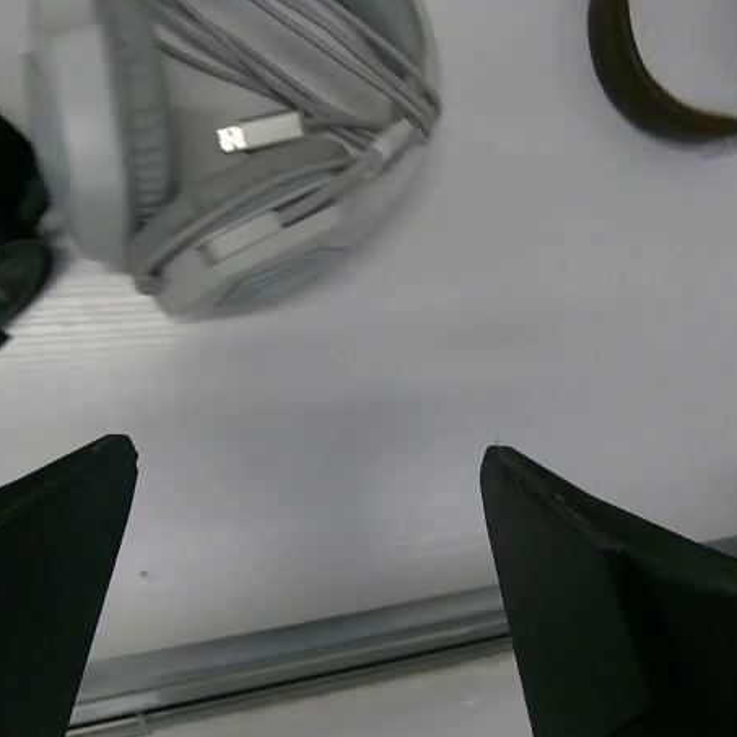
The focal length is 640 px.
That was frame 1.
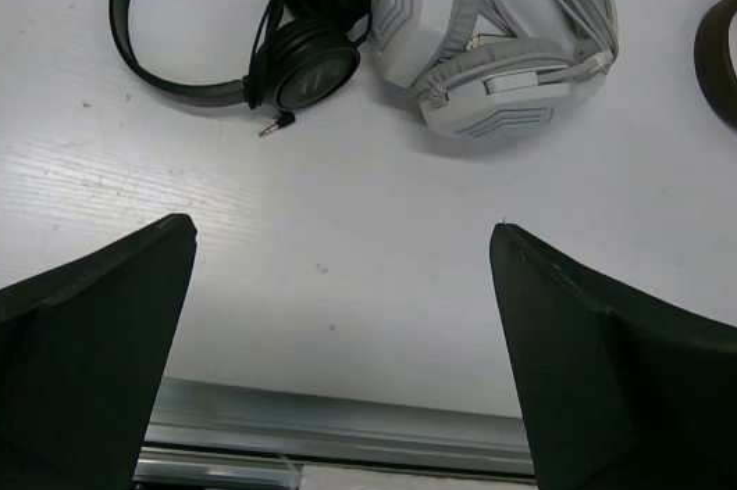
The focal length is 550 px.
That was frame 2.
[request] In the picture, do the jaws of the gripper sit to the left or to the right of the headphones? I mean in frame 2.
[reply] Left.
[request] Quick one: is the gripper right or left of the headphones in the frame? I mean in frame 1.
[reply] Right.
